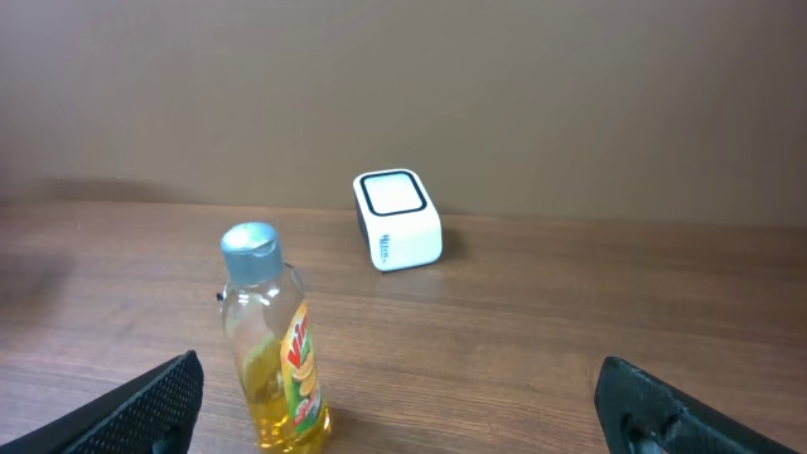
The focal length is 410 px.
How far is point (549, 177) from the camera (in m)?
0.577
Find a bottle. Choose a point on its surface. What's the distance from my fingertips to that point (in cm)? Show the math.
Where the fingertips would meet: at (398, 376), depth ≈ 9.5 cm
Bottle: at (265, 309), depth ≈ 22.7 cm
Forward = object depth − fingertip depth = 22.7 − 9.5 = 13.2 cm
Right of the fingertips ≈ -7.4 cm
Down from the fingertips ≈ 1.2 cm
Total distance = √(forward² + right² + down²) = √(13.2² + (-7.4)² + 1.2²) = 15.2 cm
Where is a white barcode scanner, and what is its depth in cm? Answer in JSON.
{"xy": [399, 218], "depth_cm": 48.3}
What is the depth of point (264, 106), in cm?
61.9
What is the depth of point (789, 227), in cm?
53.8
